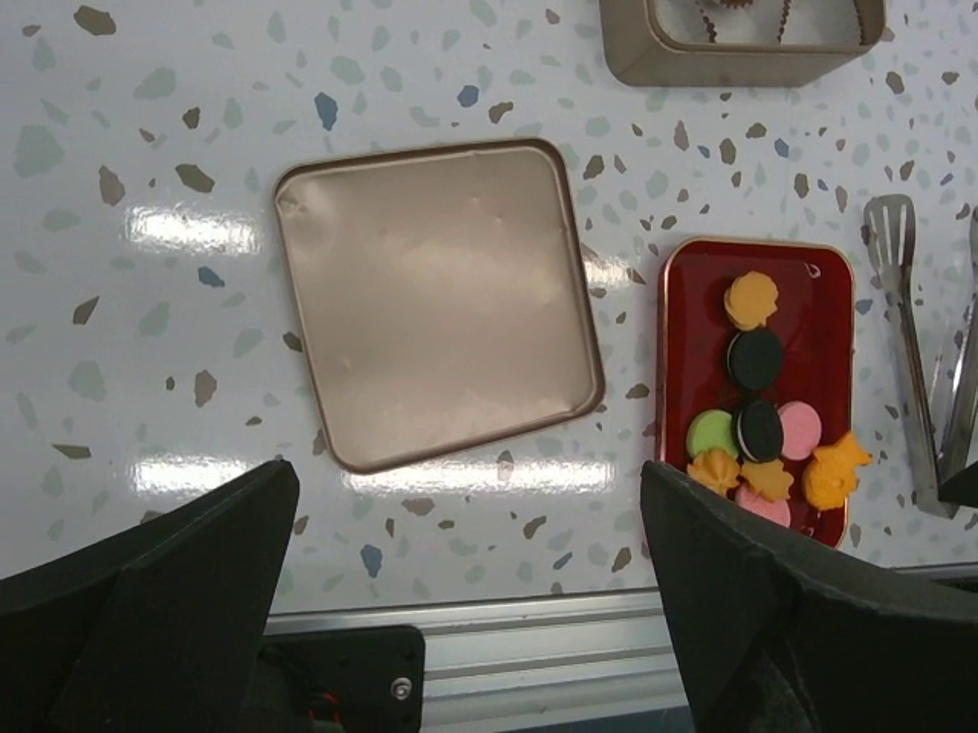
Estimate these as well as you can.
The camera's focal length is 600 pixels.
(1) On the image's horizontal axis, does the green cookie located at (711, 431) fall left or right of the tray located at (450, 339)?
Solution: right
(2) After a forward step of 30 centimeters, would the gripper's fingertips sit beyond the green cookie located at (711, 431)? Return a boolean.
Solution: true
(3) Does a leftward translation of the gripper move it toward the black cookie located at (758, 431)? Return a boolean.
Solution: false
